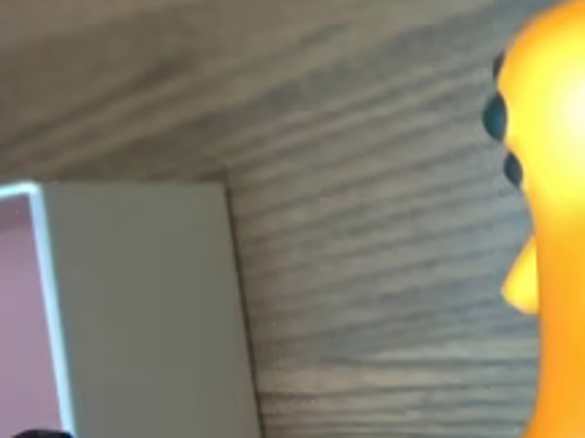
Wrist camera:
closest to cam between the spot at pixel (196, 350) and the spot at pixel (486, 114)?
Answer:
The spot at pixel (486, 114)
Please report the distance between the lens and the spot at pixel (161, 298). A rough figure will do.
Answer:
30 centimetres
what depth is the spot at pixel (394, 412) at
A rough figure will do.
Answer:
31 centimetres
What distance is the spot at pixel (283, 163) from the camera at? A rough figure will do.
Answer:
33 centimetres
